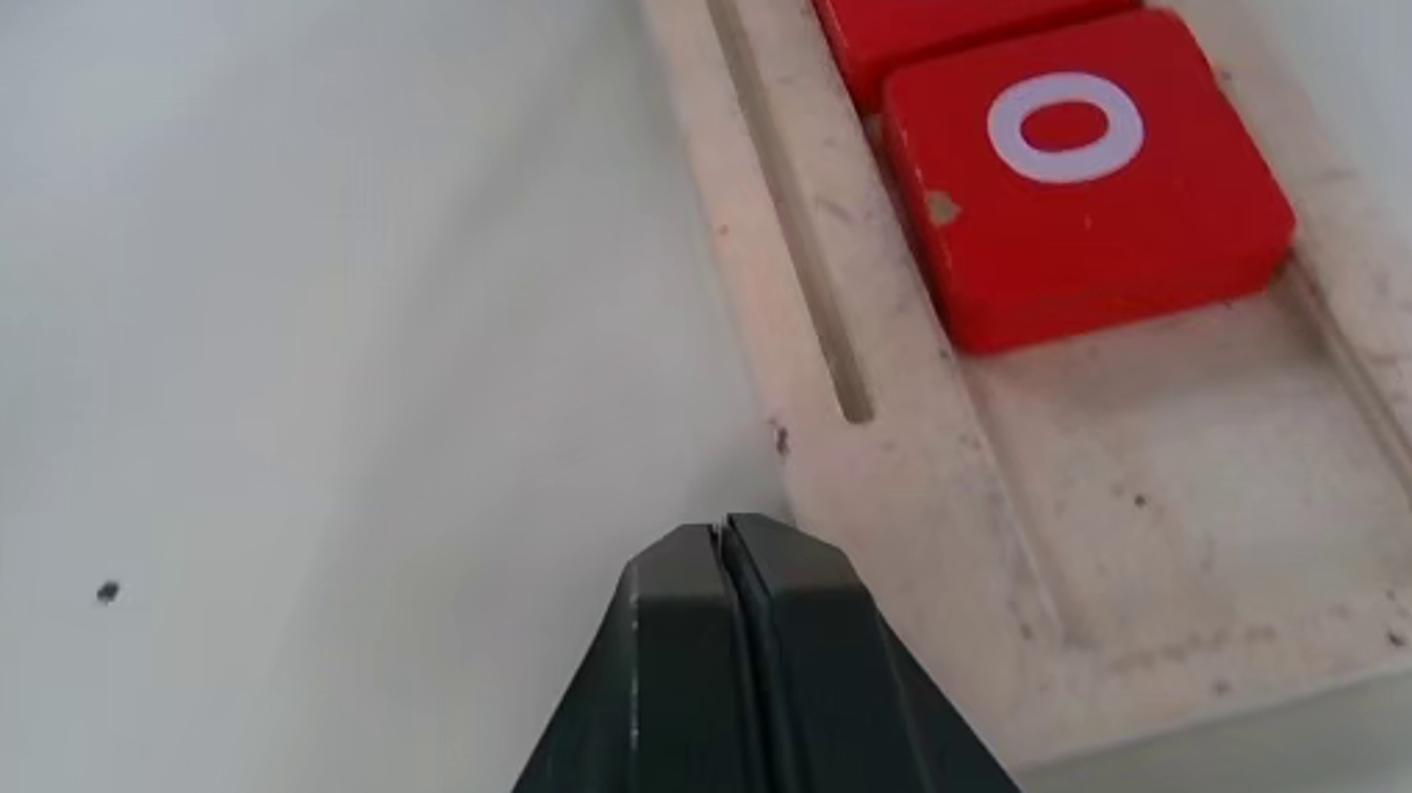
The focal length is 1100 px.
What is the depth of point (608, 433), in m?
0.122
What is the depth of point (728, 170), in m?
0.119
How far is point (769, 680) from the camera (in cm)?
6.8
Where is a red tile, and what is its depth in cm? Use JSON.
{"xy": [1088, 189], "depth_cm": 10.3}
